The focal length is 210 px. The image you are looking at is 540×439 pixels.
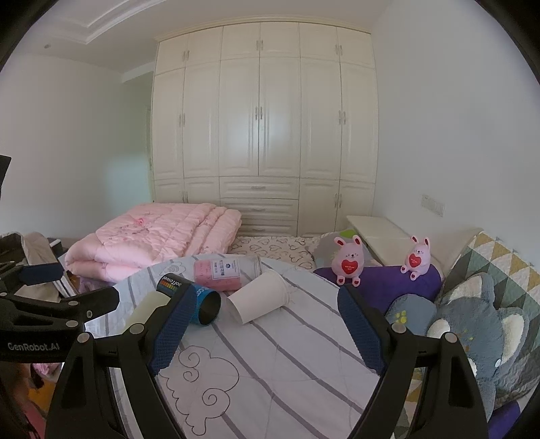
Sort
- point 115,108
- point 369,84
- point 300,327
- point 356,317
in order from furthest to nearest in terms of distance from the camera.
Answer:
point 115,108 → point 369,84 → point 300,327 → point 356,317

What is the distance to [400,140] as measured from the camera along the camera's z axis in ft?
4.25

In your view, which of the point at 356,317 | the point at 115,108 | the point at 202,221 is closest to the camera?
the point at 356,317

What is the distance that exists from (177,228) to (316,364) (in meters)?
1.11

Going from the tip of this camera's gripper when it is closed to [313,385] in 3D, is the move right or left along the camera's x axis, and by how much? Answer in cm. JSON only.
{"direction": "right", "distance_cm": 6.0}

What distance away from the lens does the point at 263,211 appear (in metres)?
2.07

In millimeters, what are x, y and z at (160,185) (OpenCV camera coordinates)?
(-1166, -508, 2056)

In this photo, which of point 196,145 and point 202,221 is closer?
point 202,221

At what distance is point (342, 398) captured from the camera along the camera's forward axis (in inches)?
7.28

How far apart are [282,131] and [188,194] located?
3.792 feet

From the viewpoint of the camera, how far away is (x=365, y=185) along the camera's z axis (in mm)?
1867

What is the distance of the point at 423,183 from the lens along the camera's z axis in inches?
42.03

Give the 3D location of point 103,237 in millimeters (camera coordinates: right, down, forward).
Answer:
(-977, 32, 976)

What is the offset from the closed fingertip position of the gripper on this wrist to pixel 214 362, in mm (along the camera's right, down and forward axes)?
(-74, 148, 118)

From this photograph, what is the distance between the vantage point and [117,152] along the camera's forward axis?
85.97 inches

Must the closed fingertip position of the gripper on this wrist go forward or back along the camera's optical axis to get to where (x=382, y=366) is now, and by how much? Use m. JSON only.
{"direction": "back", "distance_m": 0.074}

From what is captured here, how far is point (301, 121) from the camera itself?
1719mm

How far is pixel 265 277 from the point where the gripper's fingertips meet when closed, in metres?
0.22

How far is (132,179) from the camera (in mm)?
2520

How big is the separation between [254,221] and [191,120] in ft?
4.07

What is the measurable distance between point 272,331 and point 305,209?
1.80m

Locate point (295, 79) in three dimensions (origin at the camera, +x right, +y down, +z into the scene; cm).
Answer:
(27.7, -143.4, 156.5)

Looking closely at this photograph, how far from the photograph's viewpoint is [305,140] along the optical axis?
5.860 ft

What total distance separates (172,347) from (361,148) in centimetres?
210.9

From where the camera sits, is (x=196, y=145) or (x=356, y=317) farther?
(x=196, y=145)

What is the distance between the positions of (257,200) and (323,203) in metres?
0.65
